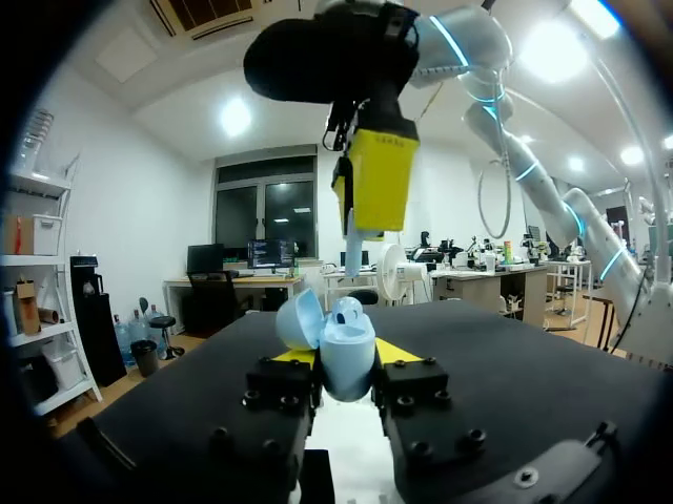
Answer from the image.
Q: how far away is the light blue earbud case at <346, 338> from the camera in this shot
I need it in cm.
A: 10
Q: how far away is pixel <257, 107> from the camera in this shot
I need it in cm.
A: 177
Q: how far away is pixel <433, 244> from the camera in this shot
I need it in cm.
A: 264
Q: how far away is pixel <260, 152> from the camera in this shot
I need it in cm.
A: 276
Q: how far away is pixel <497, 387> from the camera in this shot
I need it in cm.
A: 18
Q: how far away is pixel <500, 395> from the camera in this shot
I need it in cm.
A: 16
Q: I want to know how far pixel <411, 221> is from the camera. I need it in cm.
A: 267
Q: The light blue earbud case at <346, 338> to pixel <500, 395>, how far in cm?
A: 21
